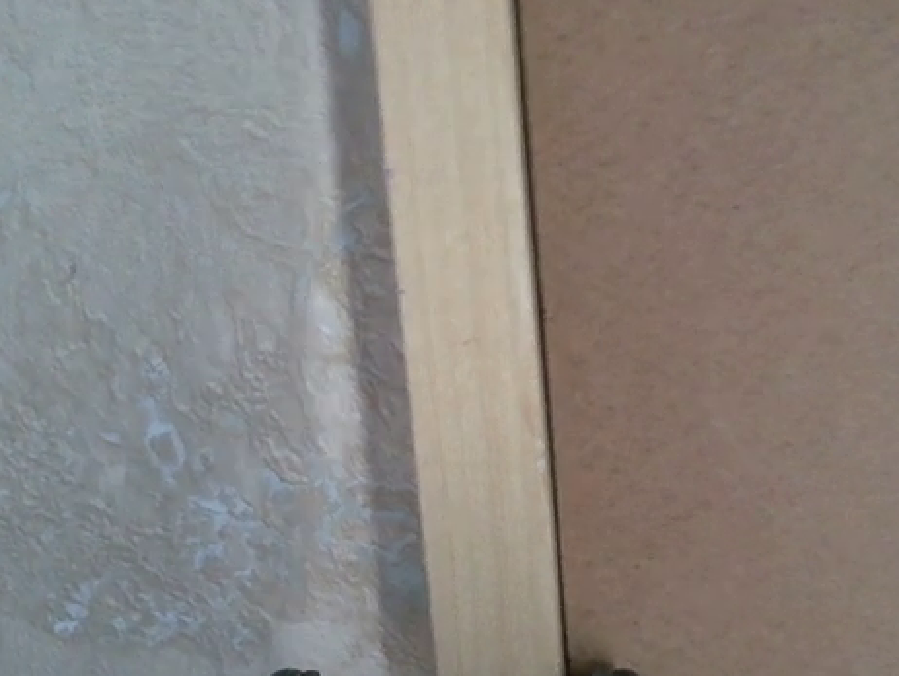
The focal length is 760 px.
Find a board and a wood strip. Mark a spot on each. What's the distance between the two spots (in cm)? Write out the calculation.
Board: at (794, 367), depth ≈ 8.7 cm
Wood strip: at (464, 367), depth ≈ 8.8 cm
Difference in the image plane ≈ 3.8 cm
Depth difference = 8.8 − 8.7 = 0.1 cm
Total distance = √(difference in the image plane² + depth difference²) = √(3.8² + 0.1²) = 3.8 cm
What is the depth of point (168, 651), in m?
0.119
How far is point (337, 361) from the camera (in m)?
0.106
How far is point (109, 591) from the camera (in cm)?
12.0
